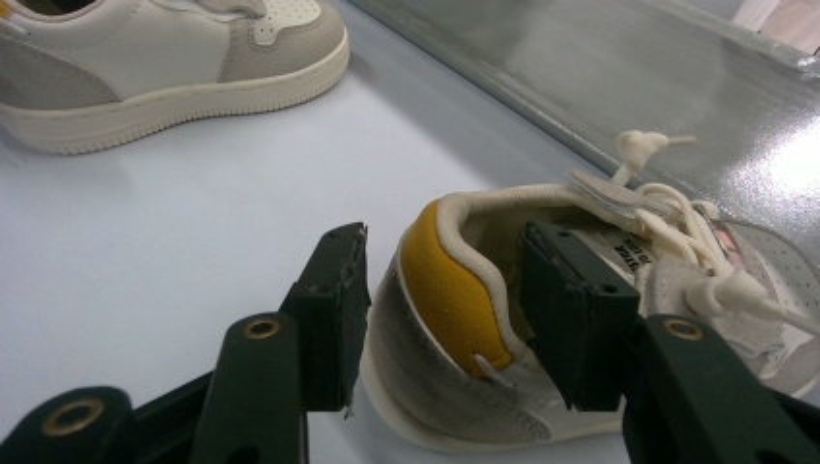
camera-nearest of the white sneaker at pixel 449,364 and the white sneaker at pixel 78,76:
the white sneaker at pixel 449,364
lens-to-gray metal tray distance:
27.7 centimetres
